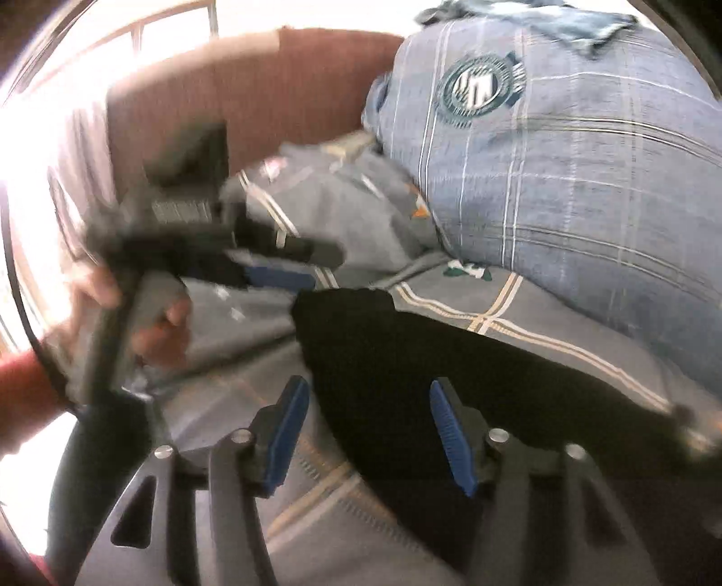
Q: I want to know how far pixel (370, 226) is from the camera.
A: Approximately 14.4 inches
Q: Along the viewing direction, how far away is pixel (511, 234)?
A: Approximately 12.0 inches
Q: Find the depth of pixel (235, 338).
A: Approximately 10.5 inches
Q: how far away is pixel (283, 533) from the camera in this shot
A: Approximately 5.1 inches
